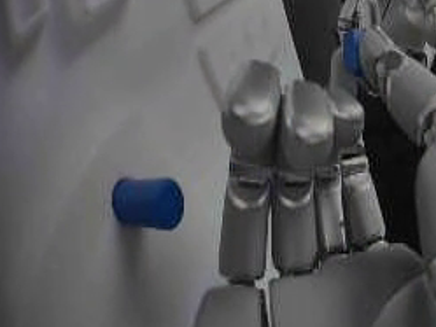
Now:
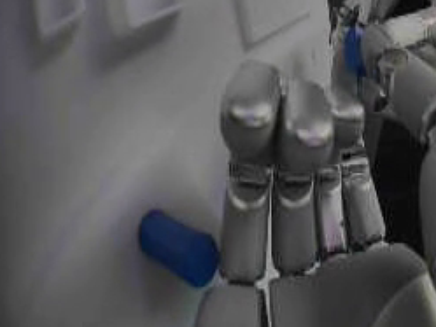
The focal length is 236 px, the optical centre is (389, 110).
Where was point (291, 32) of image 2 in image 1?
[239, 0]
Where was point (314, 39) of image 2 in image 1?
[263, 5]
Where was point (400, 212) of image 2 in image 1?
[379, 170]
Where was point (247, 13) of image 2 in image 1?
out of view
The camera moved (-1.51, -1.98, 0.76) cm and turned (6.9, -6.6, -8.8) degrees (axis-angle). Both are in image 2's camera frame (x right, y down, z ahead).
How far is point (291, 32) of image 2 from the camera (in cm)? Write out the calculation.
Same point in image 1: (239, 0)
Lens distortion: too large to triangulate
Estimated depth ~ 20.2 cm
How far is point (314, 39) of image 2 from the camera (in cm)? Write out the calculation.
Same point in image 1: (263, 5)
Lens distortion: too large to triangulate
Estimated depth ~ 25.0 cm
